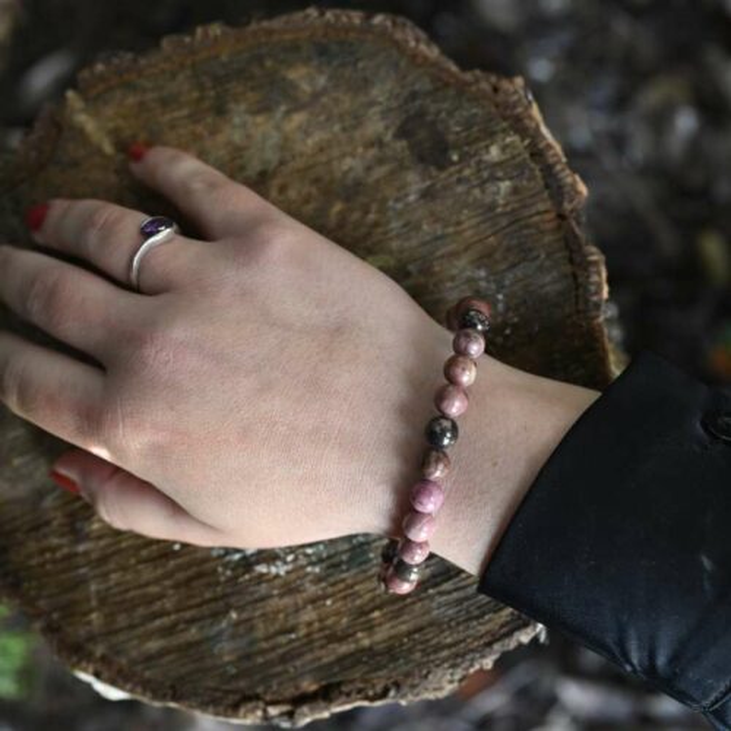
- the beaded bracelet length estimate: 75 millimetres.
- estimated depth of the beaded bracelet: 343 millimetres.
